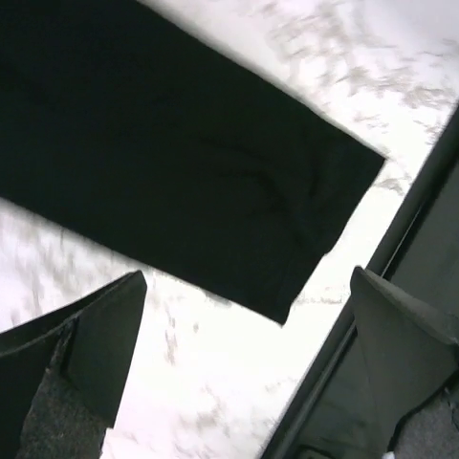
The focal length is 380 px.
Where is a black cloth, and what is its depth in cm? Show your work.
Position in the image: (87, 112)
Opposite edges: (90, 238), (185, 34)
Size in pixels = √((185 - 90)² + (238 - 34)²) = 225 px
Real size ≈ 22.2 cm
Distance from the camera = focal length × real size / size in pixels = 380 × 22.2 / 225 = 37.5 cm
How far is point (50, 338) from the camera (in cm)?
8.1
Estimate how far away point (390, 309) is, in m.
0.105
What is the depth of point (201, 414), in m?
0.421
